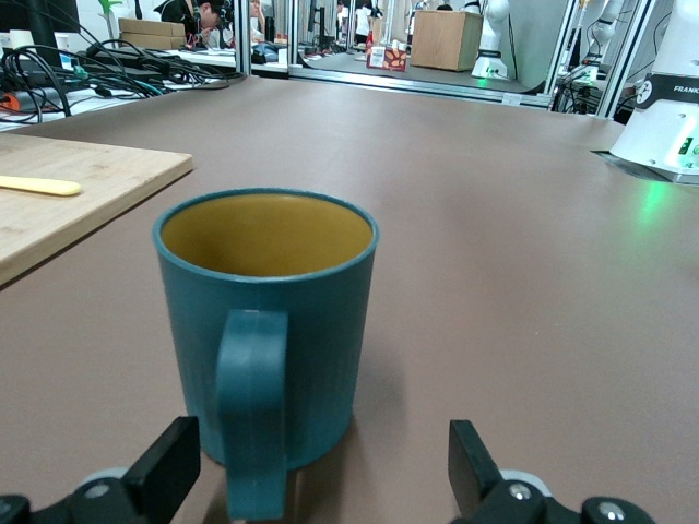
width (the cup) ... 6.9 cm
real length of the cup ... 11.9 cm
